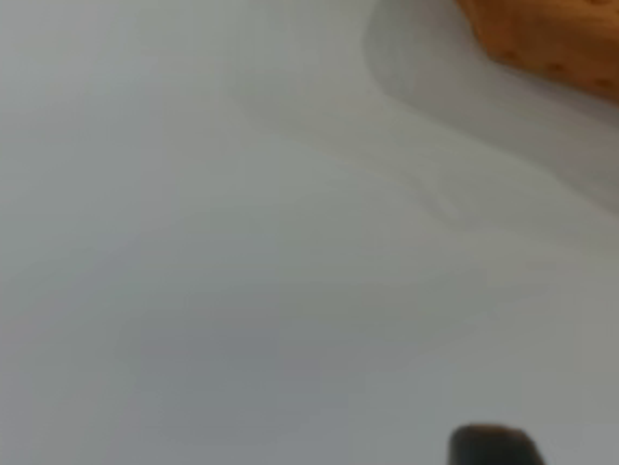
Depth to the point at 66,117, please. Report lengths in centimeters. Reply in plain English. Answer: The camera is separated from the point at 66,117 by 53.7 centimeters.
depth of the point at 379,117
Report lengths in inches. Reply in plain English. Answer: The distance between the lens and the point at 379,117 is 21.6 inches.
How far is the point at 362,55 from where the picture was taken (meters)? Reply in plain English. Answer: In this image, the depth of the point at 362,55 is roughly 0.562 meters.
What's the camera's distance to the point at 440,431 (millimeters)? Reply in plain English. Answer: The camera is separated from the point at 440,431 by 488 millimeters.
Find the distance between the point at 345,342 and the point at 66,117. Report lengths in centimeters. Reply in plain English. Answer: The real-world distance between the point at 345,342 and the point at 66,117 is approximately 14.8 centimeters.
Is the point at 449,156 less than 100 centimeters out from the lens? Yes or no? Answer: Yes.
